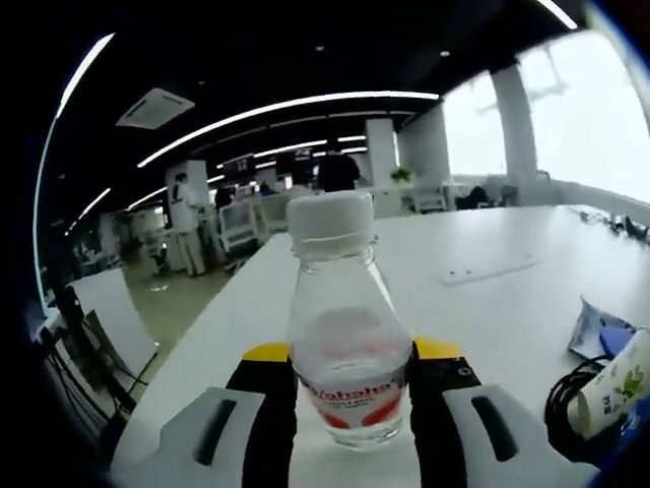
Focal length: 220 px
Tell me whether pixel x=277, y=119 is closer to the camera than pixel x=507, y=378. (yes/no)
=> No.
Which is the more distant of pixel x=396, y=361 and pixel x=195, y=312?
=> Pixel x=195, y=312.
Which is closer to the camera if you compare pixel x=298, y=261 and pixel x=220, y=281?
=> Pixel x=298, y=261.
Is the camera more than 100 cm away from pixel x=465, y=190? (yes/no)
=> Yes.
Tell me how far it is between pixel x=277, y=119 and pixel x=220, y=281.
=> 379 cm.
